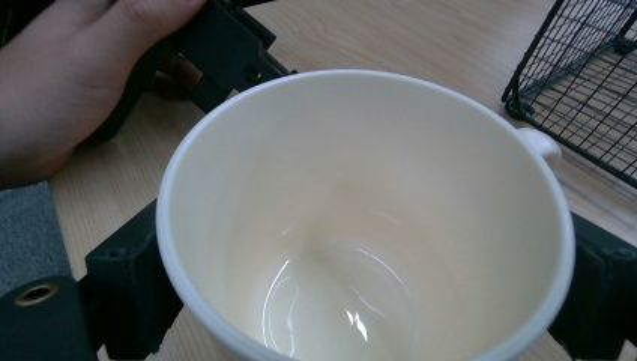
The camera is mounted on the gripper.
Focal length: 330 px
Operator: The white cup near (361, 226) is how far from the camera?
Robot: 13.2 cm
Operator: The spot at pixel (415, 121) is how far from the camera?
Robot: 9.6 cm
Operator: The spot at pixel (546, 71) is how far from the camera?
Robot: 27.7 cm
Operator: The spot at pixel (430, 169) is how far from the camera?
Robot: 9.9 cm
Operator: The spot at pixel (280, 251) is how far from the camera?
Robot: 12.9 cm
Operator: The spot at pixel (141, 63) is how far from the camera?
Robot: 17.7 cm
